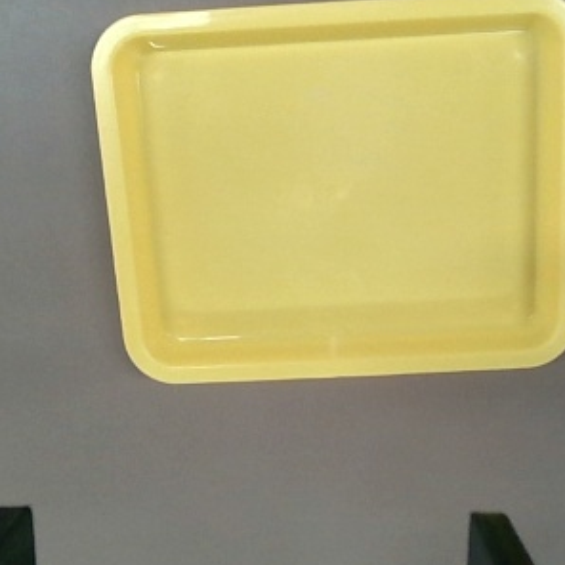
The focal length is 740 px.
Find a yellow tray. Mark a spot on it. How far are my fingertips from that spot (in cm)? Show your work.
Where the fingertips would meet: at (259, 527), depth: about 16.4 cm
Yellow tray: at (109, 180), depth: about 52.4 cm
Ahead = object depth - fingertip depth = 52.4 - 16.4 = 36.0 cm
Right of the fingertips: about -13.0 cm
Down from the fingertips: about -11.5 cm
Distance = sqrt(ahead^2 + right^2 + down^2) = sqrt(36.0^2 + (-13.0)^2 + (-11.5)^2) = 40.0 cm
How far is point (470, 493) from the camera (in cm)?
59.9
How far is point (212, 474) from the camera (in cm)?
60.3
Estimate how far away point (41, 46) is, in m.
0.530
